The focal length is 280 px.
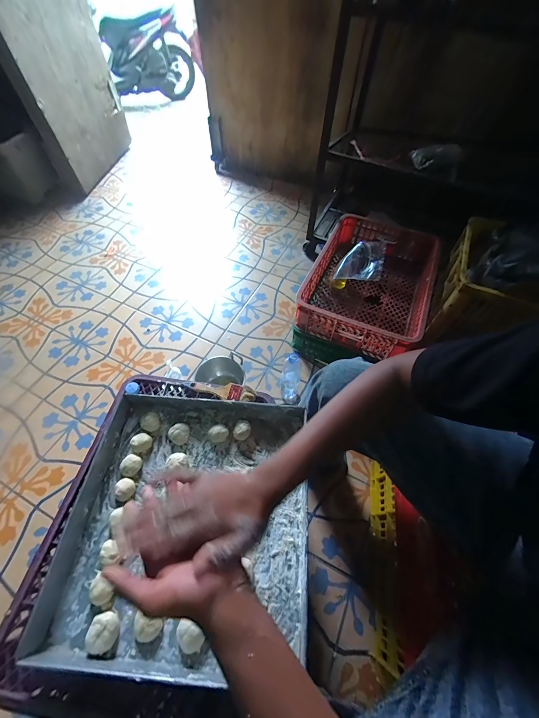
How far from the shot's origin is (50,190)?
1.735m

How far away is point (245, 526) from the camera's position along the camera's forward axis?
11.99 inches

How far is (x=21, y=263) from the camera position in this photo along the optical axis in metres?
1.443

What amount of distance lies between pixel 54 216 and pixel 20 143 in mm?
371

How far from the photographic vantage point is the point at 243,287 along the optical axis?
1360mm

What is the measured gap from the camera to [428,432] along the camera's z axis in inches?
17.48

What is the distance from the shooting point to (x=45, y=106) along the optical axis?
1.505 m

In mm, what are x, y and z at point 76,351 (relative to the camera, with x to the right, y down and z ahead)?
(-787, -31, 1134)

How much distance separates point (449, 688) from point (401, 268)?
123.0 centimetres

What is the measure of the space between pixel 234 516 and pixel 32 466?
0.919m

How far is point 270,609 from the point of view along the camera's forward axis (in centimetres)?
48.9

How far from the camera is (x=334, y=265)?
4.098 ft

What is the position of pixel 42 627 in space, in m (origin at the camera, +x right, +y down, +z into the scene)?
(-0.388, 0.460, 0.476)

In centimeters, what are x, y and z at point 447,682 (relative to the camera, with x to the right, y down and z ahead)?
(20.7, 37.8, 32.4)

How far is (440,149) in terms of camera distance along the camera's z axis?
41.83 inches

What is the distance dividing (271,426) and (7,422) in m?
0.921

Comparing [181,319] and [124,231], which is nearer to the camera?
[181,319]

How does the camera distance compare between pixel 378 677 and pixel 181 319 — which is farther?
pixel 181 319

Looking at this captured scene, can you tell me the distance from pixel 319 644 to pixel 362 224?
144.0 centimetres

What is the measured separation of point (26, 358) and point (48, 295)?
38.2cm

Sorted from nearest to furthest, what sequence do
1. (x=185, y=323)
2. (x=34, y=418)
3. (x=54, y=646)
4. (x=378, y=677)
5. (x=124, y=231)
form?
(x=54, y=646) < (x=378, y=677) < (x=34, y=418) < (x=185, y=323) < (x=124, y=231)

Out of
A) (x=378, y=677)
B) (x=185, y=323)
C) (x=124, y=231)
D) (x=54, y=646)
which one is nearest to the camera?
(x=54, y=646)

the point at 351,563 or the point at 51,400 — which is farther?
the point at 51,400
